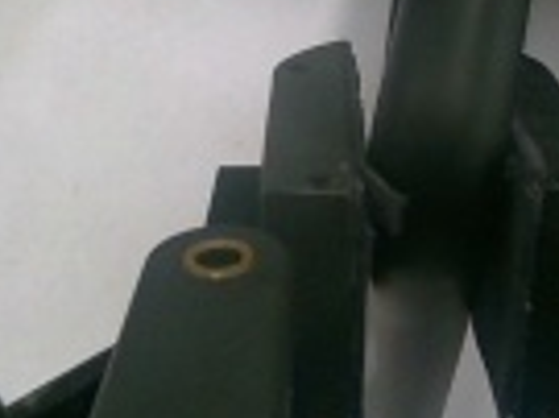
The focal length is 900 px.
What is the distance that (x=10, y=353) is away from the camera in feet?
0.721

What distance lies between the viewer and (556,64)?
303mm

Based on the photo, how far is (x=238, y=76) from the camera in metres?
0.268

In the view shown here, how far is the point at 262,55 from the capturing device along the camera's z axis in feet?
0.896

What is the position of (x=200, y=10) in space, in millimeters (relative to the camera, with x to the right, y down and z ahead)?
(-24, -62, 275)

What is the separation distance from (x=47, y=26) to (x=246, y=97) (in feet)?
0.200

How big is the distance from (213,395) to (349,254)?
27 millimetres

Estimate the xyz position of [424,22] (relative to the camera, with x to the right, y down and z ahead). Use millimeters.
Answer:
(15, -20, 92)

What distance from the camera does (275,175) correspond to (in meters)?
0.085

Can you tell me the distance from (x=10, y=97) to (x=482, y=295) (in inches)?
7.22

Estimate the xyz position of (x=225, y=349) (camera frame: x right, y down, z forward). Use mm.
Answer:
(-4, 10, 64)

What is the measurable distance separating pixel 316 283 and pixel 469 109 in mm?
23

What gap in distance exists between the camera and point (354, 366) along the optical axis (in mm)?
85

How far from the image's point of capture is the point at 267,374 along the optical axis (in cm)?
6.2

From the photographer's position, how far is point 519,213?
0.083 meters

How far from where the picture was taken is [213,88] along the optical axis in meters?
0.264
